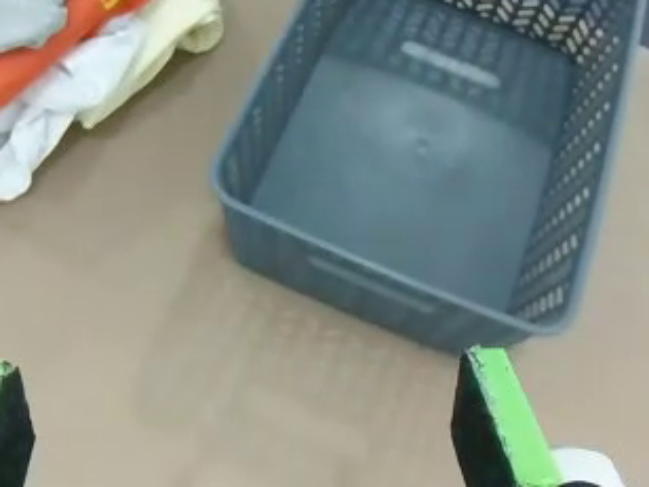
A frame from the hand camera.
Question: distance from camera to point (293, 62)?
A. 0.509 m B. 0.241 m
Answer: A. 0.509 m

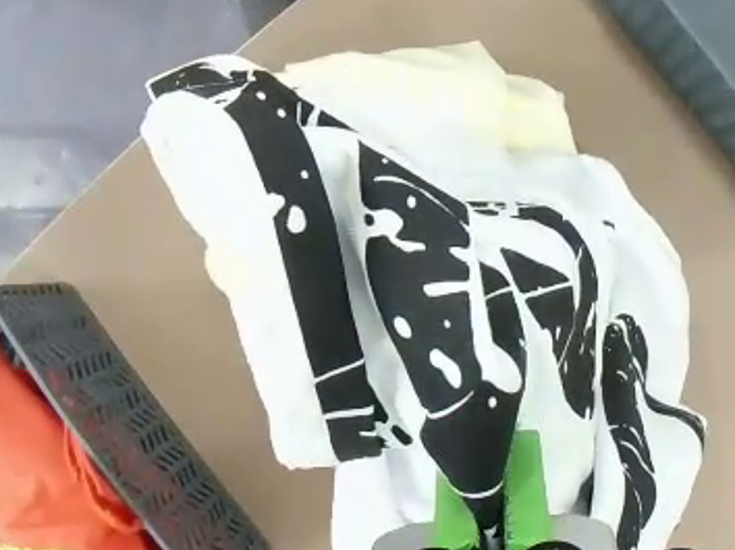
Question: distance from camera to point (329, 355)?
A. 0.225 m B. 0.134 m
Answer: B. 0.134 m

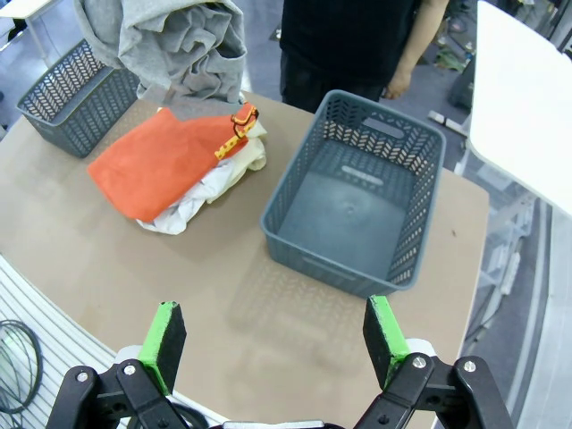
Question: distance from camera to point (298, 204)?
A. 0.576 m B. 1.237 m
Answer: A. 0.576 m

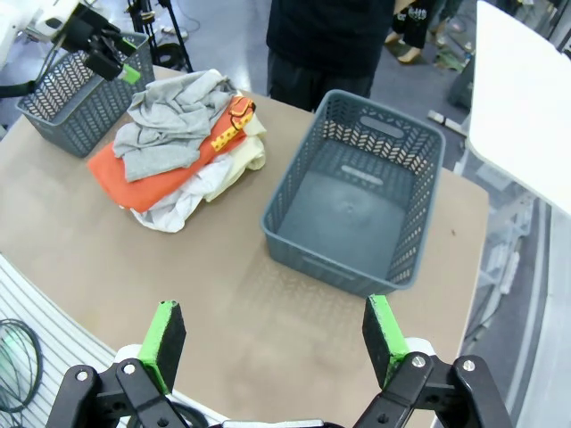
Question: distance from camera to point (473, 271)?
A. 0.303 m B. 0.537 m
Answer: B. 0.537 m

